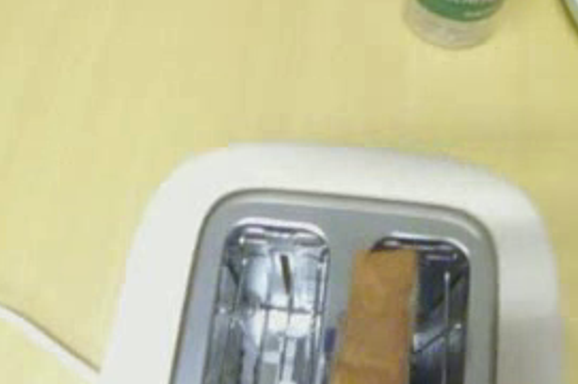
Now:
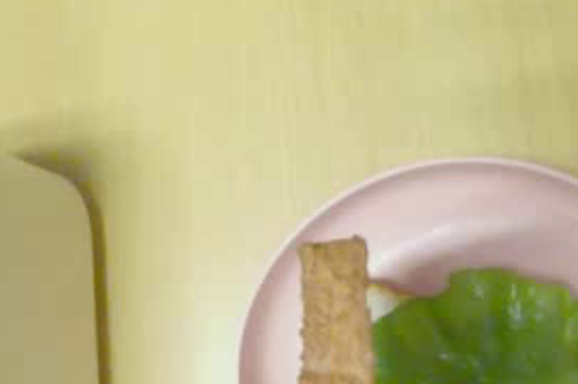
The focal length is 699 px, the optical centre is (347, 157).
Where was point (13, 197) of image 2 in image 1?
hidden
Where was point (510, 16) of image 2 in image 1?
out of view
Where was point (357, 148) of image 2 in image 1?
out of view
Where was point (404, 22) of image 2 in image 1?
out of view
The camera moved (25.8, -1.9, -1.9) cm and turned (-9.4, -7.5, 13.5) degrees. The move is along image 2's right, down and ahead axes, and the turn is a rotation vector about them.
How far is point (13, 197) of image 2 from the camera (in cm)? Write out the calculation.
Same point in image 1: hidden, so can't triangulate
Depth: about 29.4 cm
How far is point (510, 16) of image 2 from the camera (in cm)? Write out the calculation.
Same point in image 1: out of view, so can't triangulate
Depth: about 37.7 cm
